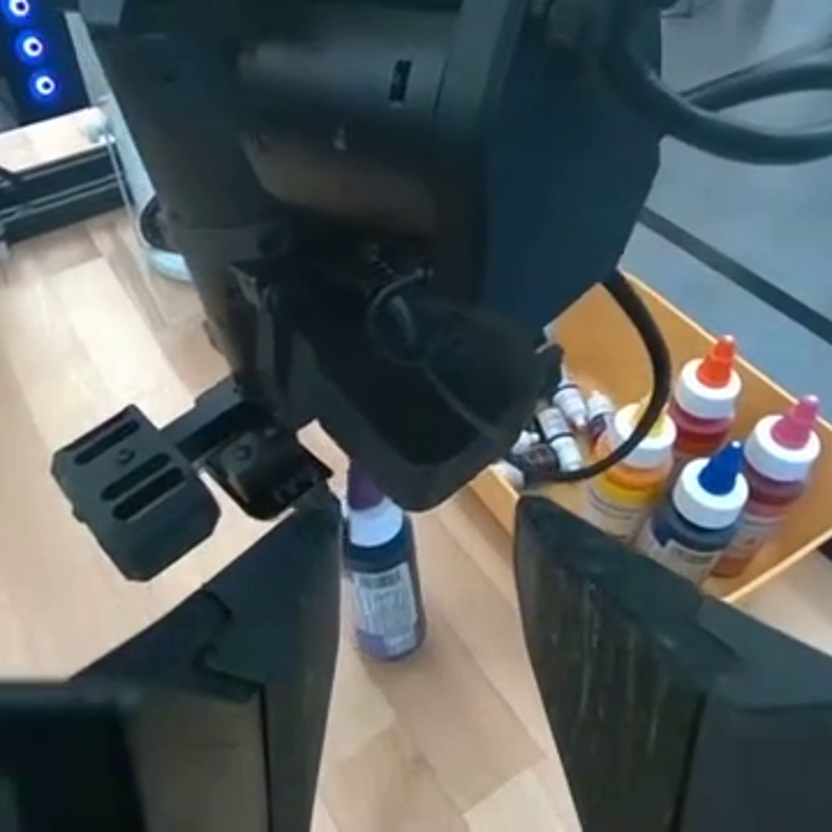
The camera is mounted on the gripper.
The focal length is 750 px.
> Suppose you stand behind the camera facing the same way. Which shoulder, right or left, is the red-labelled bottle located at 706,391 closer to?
Right.
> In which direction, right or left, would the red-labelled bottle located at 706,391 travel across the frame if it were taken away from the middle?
Right.
